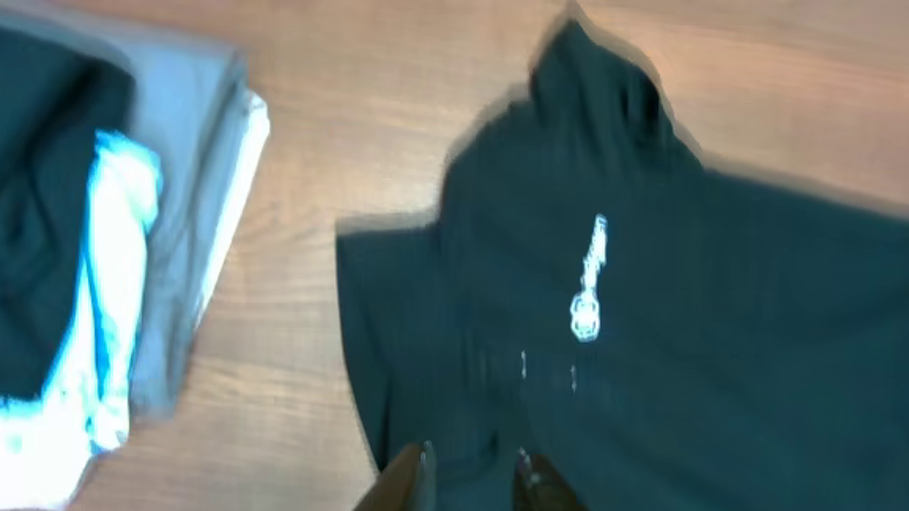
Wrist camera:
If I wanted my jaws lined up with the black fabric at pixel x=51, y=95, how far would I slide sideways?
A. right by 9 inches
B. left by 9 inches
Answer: B. left by 9 inches
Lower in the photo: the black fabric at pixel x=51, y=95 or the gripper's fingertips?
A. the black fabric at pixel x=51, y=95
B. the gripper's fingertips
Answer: B. the gripper's fingertips
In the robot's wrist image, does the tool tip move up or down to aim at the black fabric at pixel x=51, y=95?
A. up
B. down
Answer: A. up
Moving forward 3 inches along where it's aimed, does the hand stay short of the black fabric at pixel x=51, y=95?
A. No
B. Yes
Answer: B. Yes
